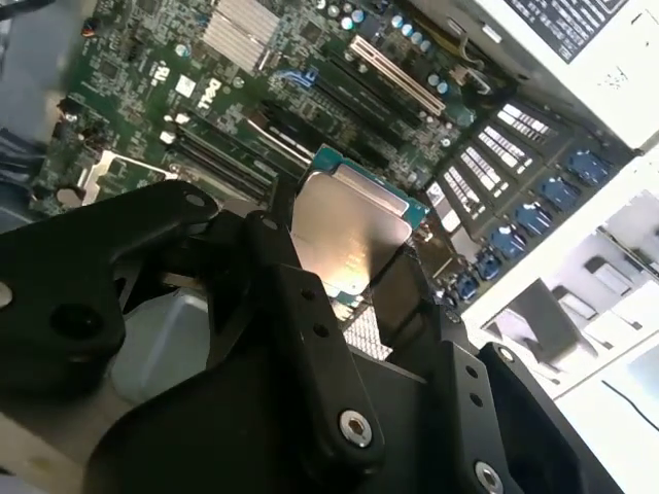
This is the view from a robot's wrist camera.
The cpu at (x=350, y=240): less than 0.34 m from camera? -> yes
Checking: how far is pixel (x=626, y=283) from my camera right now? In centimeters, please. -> ~43.2 cm
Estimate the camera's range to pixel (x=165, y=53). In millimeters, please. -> ~306 mm
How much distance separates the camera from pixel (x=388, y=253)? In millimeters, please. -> ~154 mm
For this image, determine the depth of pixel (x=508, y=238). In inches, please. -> ~9.9 in
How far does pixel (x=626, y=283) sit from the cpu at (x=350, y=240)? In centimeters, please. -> ~42.1 cm
